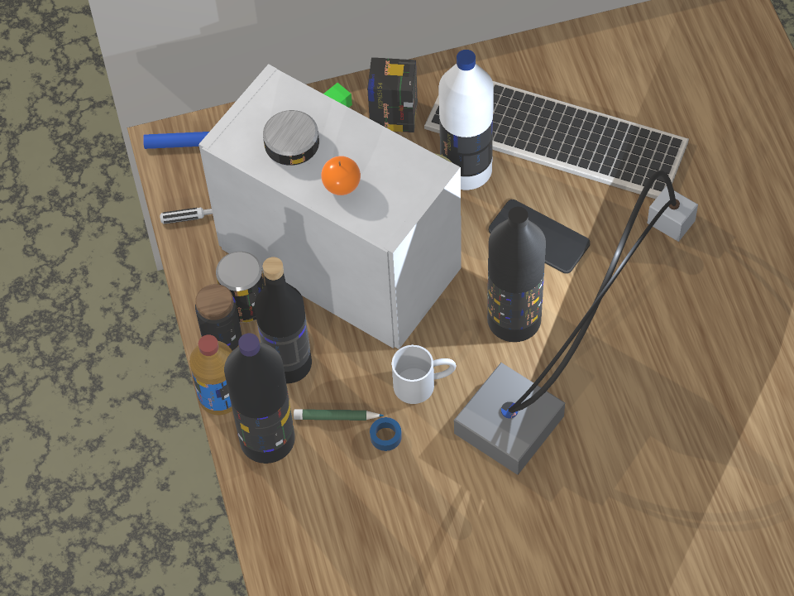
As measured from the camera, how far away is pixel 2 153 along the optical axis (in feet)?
14.92

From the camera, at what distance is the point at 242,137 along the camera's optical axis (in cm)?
314.2

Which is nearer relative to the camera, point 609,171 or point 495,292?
point 495,292

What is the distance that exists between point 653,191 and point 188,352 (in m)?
0.82

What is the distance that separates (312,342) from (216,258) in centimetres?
23.1

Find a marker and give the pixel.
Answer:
(335, 415)

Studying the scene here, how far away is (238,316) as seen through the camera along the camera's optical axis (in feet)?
10.81

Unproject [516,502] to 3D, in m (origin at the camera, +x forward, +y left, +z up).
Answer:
(3.137, -0.185, -0.316)

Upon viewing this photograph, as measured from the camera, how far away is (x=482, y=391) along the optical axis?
3.18m

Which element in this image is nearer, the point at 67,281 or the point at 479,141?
the point at 479,141

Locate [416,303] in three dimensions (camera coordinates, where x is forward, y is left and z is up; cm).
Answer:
(324.1, -3.1, -0.9)

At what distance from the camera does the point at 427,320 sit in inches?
130.15

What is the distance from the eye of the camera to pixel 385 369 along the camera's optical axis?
10.703 ft

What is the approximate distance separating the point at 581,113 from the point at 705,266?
0.36 meters

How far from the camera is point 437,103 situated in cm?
350.9

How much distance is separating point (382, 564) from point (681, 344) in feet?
2.00

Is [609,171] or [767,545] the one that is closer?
[767,545]

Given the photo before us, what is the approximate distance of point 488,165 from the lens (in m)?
3.41
